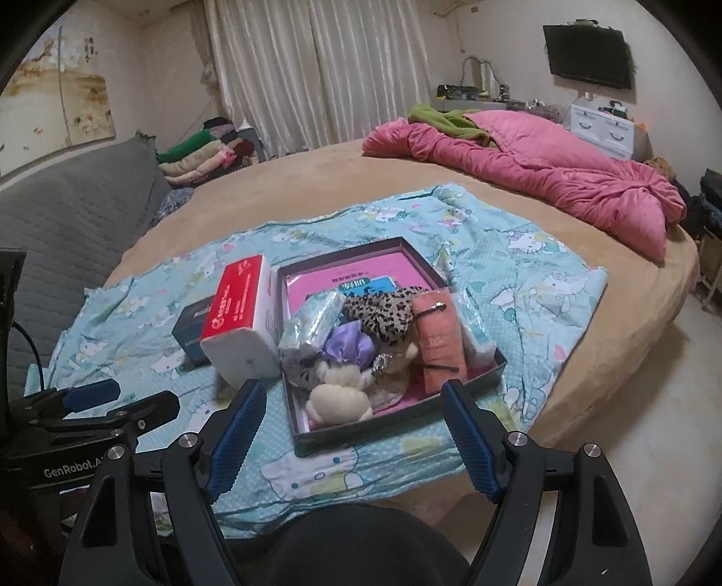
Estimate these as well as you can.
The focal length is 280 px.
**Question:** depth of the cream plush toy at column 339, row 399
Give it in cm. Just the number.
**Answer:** 24

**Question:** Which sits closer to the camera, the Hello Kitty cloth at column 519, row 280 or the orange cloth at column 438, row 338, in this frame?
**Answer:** orange cloth

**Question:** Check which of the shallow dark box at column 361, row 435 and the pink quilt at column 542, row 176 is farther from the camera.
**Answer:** pink quilt

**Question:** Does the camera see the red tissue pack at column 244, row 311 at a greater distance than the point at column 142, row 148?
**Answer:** nope

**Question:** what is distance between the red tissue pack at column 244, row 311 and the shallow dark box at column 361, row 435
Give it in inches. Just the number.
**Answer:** 7

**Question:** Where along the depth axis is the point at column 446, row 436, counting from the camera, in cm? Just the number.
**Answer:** 24

